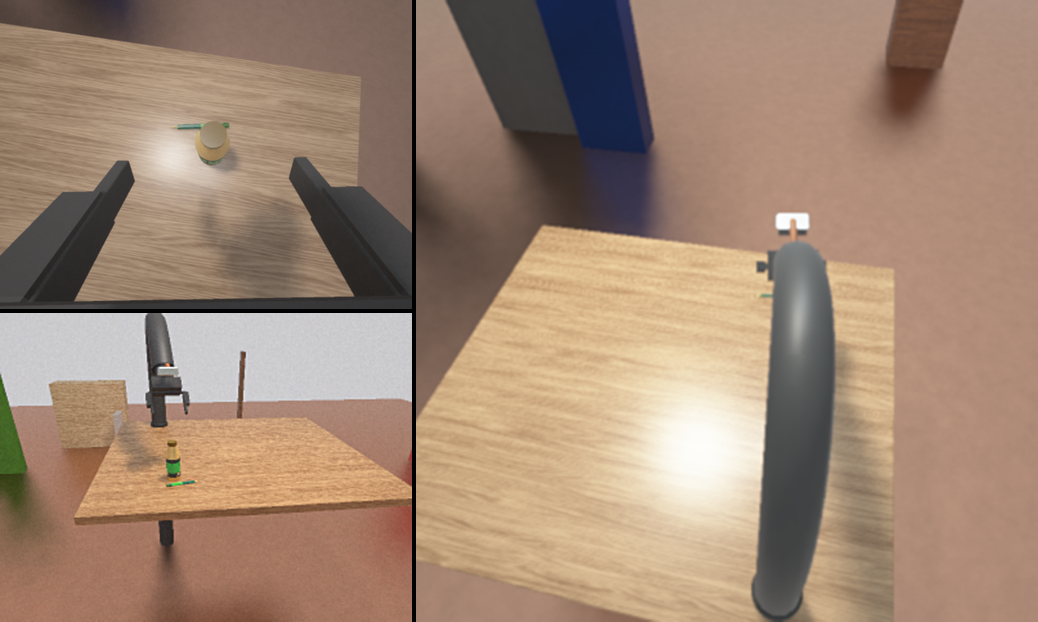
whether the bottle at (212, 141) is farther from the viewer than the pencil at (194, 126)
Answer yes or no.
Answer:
no
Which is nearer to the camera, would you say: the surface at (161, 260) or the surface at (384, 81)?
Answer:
surface at (161, 260)
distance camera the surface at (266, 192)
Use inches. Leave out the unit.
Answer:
12.5
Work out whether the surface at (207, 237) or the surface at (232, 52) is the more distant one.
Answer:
surface at (232, 52)
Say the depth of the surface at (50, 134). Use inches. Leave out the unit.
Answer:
13.4
